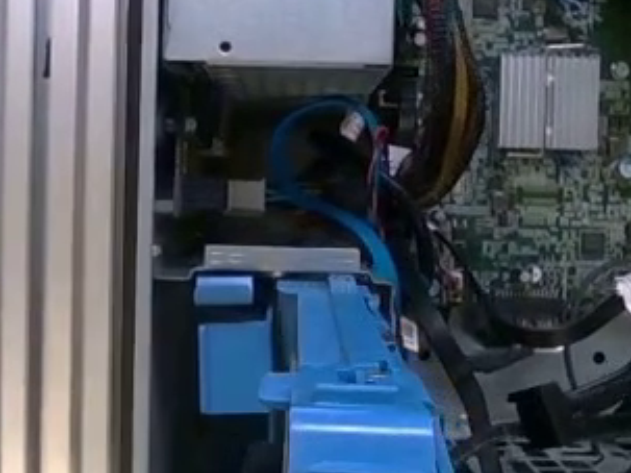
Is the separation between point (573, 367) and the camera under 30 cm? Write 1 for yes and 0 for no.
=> 0
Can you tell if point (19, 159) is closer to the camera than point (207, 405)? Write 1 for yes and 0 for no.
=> 0
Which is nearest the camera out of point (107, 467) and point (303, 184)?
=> Point (303, 184).
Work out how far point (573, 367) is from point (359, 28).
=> 23.0 cm.
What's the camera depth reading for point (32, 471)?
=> 39.1 cm.
